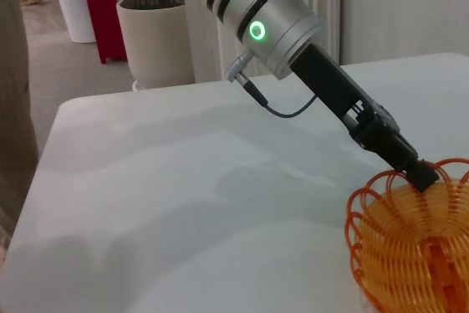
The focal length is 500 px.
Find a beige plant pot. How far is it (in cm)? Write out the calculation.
Pixel: (155, 33)
Edges: (125, 46), (188, 37)
Apparent size = sqrt((188 - 125)^2 + (46 - 37)^2) = 64 px
Real size: about 22.0 cm
Depth = focal length * real size / apparent size = 500 * 22.0 / 64 = 171.9 cm
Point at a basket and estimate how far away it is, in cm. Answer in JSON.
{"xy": [443, 257], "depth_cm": 35.8}
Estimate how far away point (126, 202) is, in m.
0.471
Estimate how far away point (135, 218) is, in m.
0.449
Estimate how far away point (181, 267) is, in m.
0.391
